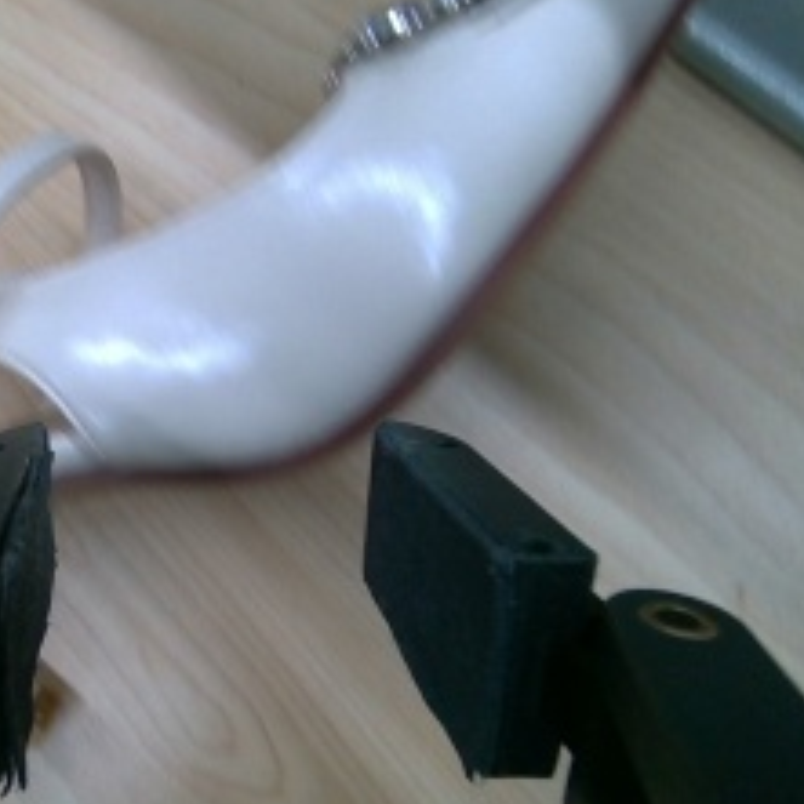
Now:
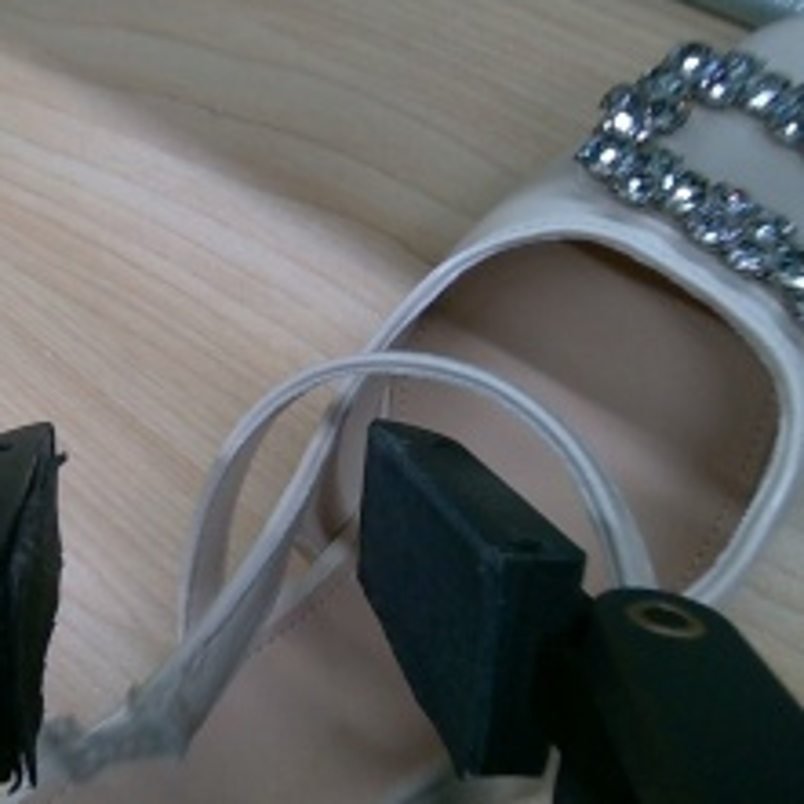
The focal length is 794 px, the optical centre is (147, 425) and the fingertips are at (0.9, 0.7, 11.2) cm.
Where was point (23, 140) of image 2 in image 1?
[52, 71]
